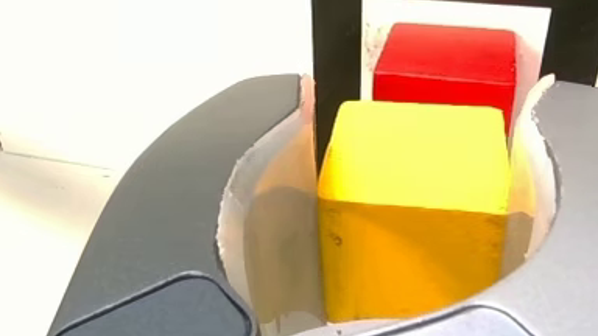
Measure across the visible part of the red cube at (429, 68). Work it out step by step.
Actual span ≈ 4.0 cm
Opposite edges: (379, 60), (516, 83)
Span in pixels = √((516 − 379)² + (83 − 60)²) = 139 px
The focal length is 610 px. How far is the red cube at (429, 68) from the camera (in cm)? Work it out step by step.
Distance from the camera = focal length × actual span ÷ span in pixels = 610 × 4.0 ÷ 139 = 17.6 cm
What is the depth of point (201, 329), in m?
0.068
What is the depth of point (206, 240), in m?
0.079
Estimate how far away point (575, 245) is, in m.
0.069
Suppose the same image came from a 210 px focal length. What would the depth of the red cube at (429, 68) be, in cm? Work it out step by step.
Distance from the camera = focal length × actual span ÷ span in pixels = 210 × 4.0 ÷ 139 = 6.0 cm
